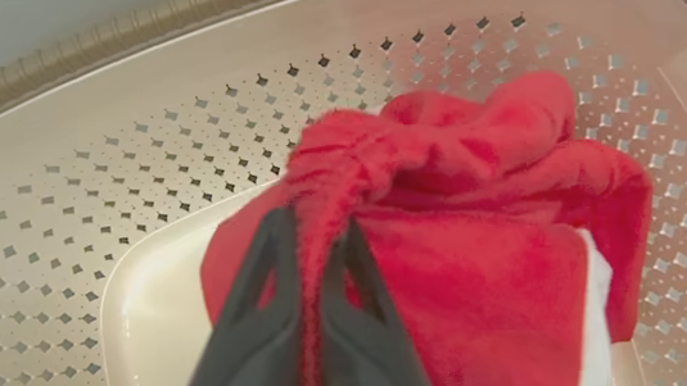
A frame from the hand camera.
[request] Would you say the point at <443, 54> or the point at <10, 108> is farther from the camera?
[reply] point at <443, 54>
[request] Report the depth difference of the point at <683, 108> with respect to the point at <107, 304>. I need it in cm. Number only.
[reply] -7.9
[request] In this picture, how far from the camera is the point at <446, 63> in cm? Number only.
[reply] 23.0
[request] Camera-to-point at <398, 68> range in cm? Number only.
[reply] 23.2
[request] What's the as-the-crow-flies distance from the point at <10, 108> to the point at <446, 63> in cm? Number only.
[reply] 15.0
